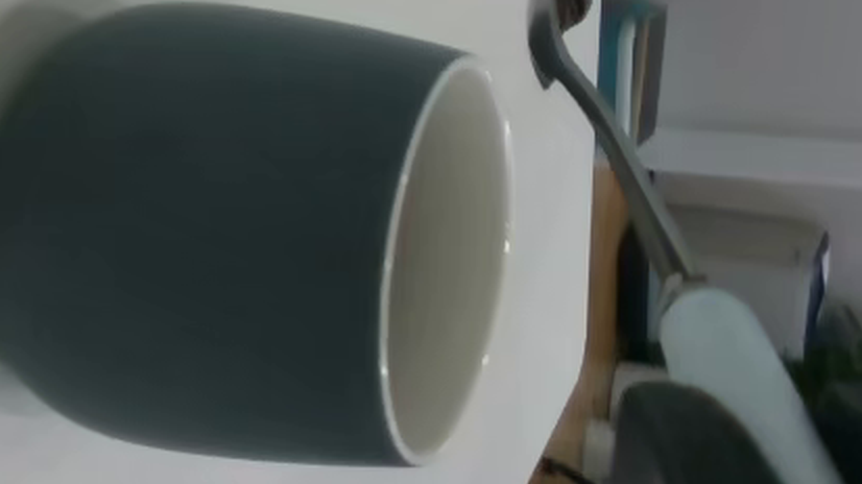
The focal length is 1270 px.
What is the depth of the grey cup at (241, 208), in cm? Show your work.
Physical span ≈ 8.9 cm
Edge pixels: (200, 454), (274, 14)
Span in the image = √((274 - 200)² + (454 - 14)²) = 446 px
Distance from the camera = focal length × physical span / span in the image = 1270 × 8.9 / 446 = 25.3 cm
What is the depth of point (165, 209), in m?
0.235
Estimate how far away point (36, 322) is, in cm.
25.4
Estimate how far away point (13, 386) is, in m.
0.284
